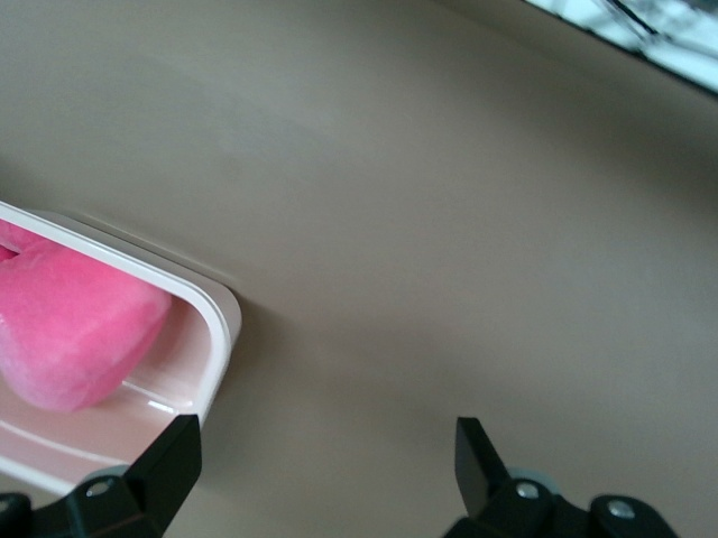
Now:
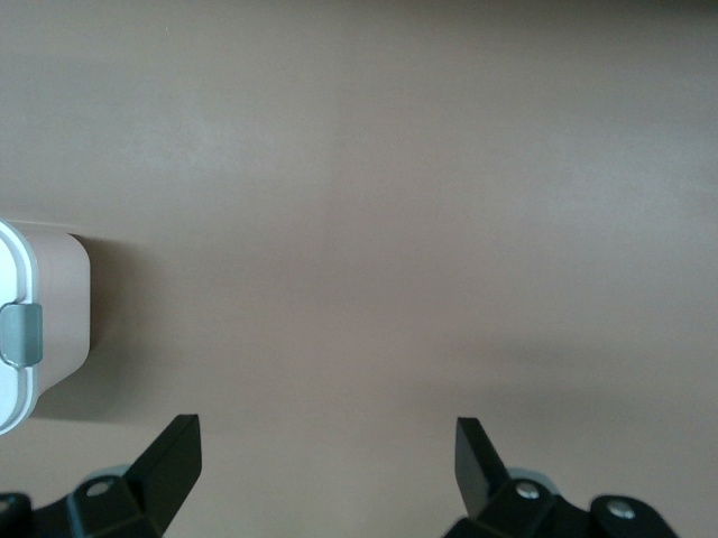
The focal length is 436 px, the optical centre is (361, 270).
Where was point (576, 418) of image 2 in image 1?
out of view
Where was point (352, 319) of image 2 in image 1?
hidden
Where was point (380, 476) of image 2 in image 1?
out of view
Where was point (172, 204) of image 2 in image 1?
[348, 290]
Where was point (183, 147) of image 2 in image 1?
[381, 237]
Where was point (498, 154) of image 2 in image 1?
[694, 350]
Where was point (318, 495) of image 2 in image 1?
out of view
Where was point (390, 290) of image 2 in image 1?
[536, 447]
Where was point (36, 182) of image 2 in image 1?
[214, 220]
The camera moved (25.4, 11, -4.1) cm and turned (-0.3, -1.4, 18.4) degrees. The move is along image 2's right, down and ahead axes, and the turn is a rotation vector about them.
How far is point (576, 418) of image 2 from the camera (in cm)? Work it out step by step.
Match in image 1: out of view, so can't triangulate
Depth ~ 59.8 cm
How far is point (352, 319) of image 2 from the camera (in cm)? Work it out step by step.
Match in image 1: hidden, so can't triangulate
Depth ~ 58.5 cm
